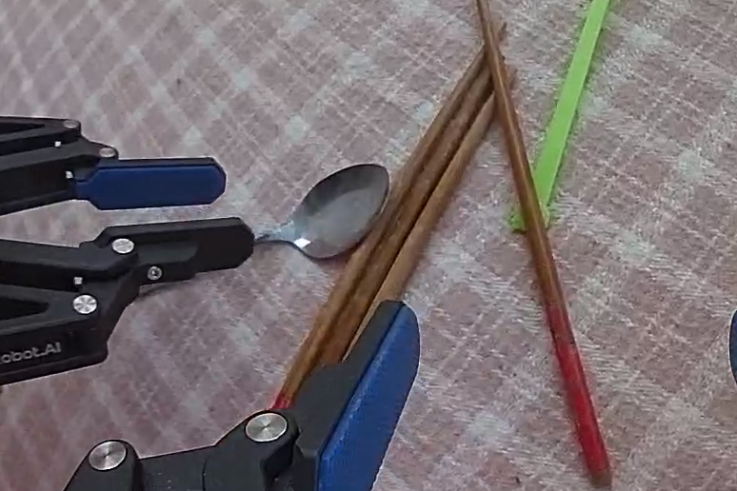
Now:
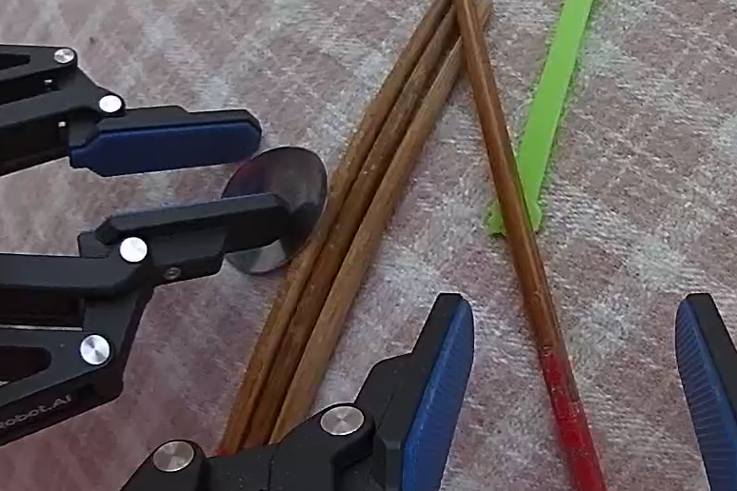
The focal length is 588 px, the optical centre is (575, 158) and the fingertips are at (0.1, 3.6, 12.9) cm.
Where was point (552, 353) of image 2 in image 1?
[557, 314]
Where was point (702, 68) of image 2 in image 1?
[666, 116]
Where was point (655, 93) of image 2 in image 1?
[632, 133]
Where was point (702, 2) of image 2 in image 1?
[667, 70]
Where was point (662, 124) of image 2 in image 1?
[637, 154]
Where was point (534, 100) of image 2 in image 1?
[546, 137]
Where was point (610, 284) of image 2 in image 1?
[599, 265]
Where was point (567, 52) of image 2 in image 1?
[569, 105]
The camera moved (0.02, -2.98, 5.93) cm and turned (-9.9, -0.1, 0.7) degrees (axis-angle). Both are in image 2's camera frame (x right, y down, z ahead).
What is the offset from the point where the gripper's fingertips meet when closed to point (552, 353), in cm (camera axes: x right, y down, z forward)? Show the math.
Same point in image 1: (557, 314)
Lens distortion: small
Without the rotation = (557, 314) rotated by (9.9, 0.1, -0.7) degrees = (560, 209)
Shift in y = 209 - 353 = -144 px
Pixels from centre = 209 - 158 = 51 px
Depth = (focal length * move down - pixels from centre * move ahead) / shift = (588 * (-2.98) - 51 * 5.93) / (-144) = (-1752.24 - 302.43) / (-144) = -2054.67 / (-144) = 14.3 cm
Right of the camera: about -0.6 cm
Down from the camera: about 4.9 cm
From the fingertips = (right, down, depth) - fingertips = (-0.6, 4.9, 14.3) - (0.1, 3.6, 12.9) = (-0.7, 1.3, 1.4) cm
Between the fingers? maybe
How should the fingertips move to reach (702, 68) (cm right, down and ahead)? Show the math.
Same point in image 1: (666, 116)
Lens distortion: small
Without the rotation = (666, 116) rotated by (9.9, 0.1, -0.7) degrees = (668, 10)
Shift in y = 10 - 68 = -58 px
Pixels from centre = 10 - 158 = -148 px
Depth = (focal length * move down - pixels from centre * move ahead) / shift = (588 * (-2.98) - (-148) * 5.93) / (-58) = (-1752.24 - (-877.64)) / (-58) = -874.6 / (-58) = 15.1 cm
Right of the camera = (x - centre x) * depth / focal length = (702 - 575) * 15.1 / 588 = 3.3 cm
Down from the camera = (y - centre y) * depth / focal length = (68 - 158) * 15.1 / 588 = -2.3 cm
From the fingertips = (right, down, depth) - fingertips = (3.3, -2.3, 15.1) - (0.1, 3.6, 12.9) = (3.2, -5.9, 2.2) cm
Between the fingers? no
